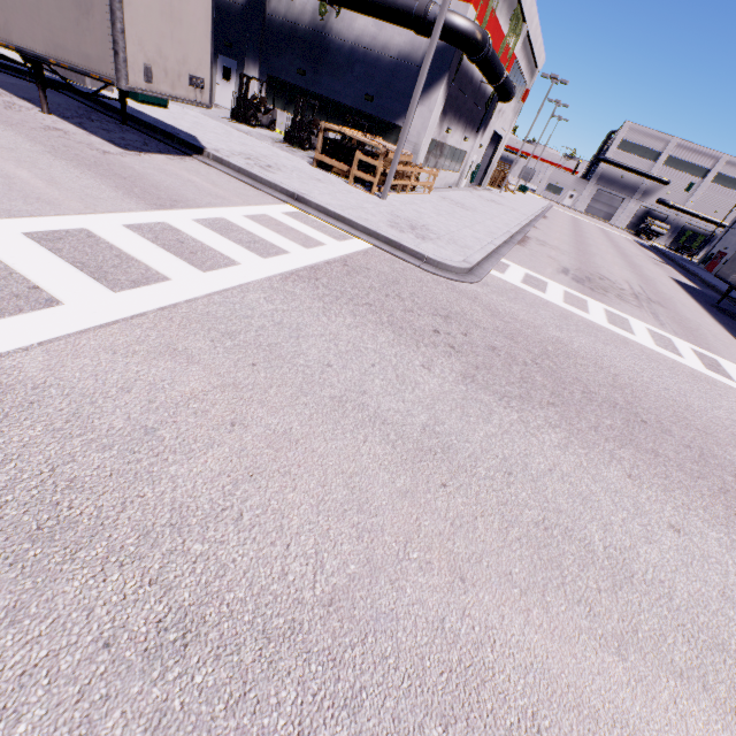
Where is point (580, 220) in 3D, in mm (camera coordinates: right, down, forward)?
(28900, -20128, 50125)

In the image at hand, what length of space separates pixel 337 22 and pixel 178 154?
14.1 metres

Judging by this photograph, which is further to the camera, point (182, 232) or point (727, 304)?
point (727, 304)

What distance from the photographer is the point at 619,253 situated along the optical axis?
97.2 feet

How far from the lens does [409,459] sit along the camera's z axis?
393 cm

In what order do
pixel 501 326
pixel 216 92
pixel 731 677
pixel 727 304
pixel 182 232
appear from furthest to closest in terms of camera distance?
pixel 727 304 → pixel 216 92 → pixel 501 326 → pixel 182 232 → pixel 731 677

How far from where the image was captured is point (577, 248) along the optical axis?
23.4m

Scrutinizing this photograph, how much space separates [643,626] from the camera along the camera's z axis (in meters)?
3.20

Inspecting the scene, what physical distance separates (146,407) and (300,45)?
24.2 meters

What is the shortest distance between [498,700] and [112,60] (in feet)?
41.0

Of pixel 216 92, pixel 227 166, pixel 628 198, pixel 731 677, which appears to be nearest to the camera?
pixel 731 677

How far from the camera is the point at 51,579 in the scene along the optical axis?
7.22ft

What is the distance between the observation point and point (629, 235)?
2384 inches

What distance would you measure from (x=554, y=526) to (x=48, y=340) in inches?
215

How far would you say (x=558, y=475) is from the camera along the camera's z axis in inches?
177

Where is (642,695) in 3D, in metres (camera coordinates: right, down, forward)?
(2.04, 2.43, 2.74)

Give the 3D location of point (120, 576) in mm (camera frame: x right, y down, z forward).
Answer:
(-1559, 1313, 2314)

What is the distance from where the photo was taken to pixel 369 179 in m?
14.0

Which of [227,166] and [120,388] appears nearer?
[120,388]

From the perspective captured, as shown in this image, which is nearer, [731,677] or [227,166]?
[731,677]

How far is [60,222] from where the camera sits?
5609 millimetres

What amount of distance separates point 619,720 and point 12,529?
4.25 metres

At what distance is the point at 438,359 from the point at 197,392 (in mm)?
3618
